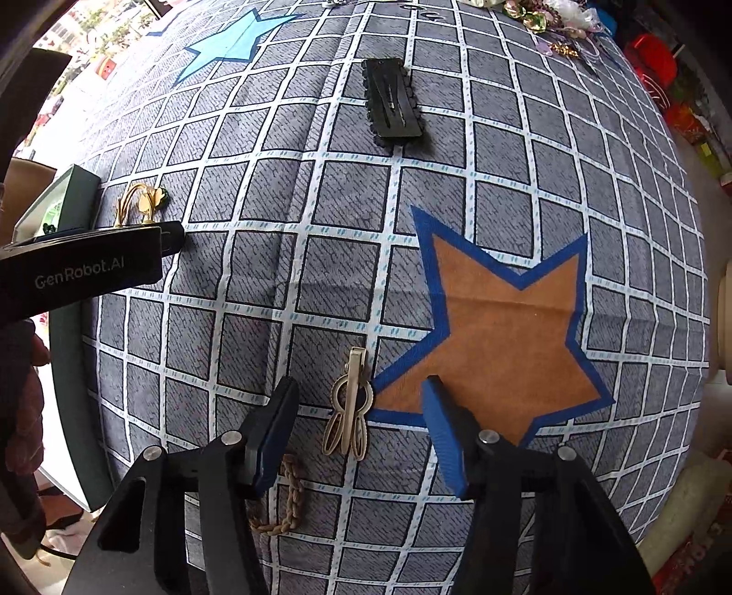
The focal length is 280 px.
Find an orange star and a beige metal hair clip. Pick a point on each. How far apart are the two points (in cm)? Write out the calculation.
Orange star: at (502, 346), depth ≈ 12.1 cm
Beige metal hair clip: at (347, 430), depth ≈ 12.5 cm
Difference across the image ≈ 8.4 cm
Depth difference = 12.5 − 12.1 = 0.4 cm
Total distance = √(difference across the image² + depth difference²) = √(8.4² + 0.4²) = 8.4 cm
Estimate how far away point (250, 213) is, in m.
0.132
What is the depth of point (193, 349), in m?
0.132
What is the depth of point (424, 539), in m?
0.119
